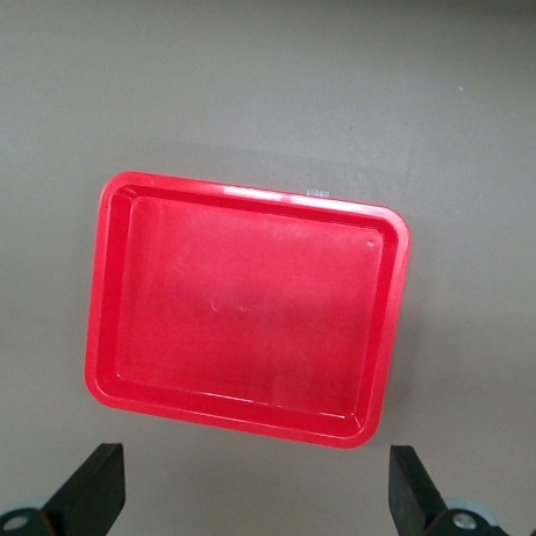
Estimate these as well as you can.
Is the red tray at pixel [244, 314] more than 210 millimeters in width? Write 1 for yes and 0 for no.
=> 1
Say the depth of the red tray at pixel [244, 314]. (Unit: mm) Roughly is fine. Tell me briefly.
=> About 510 millimeters from the camera.
